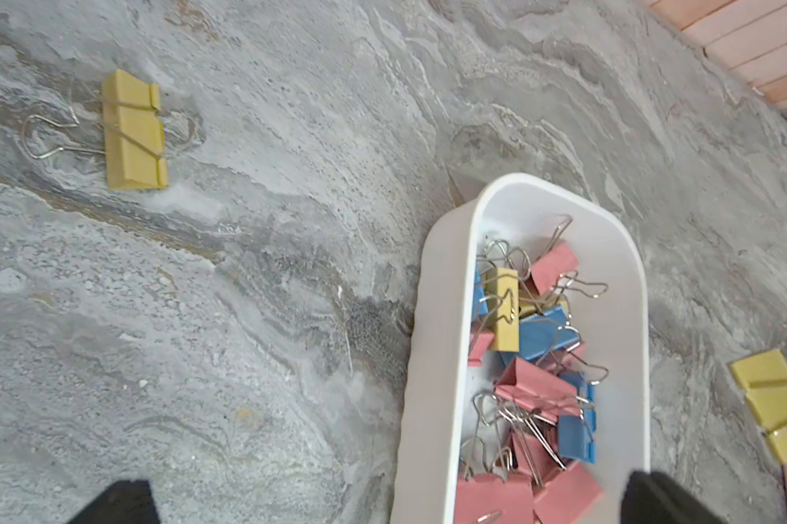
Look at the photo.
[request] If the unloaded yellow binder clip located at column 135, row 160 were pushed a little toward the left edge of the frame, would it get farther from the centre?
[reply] yes
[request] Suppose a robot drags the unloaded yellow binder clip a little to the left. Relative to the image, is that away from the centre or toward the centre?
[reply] away from the centre
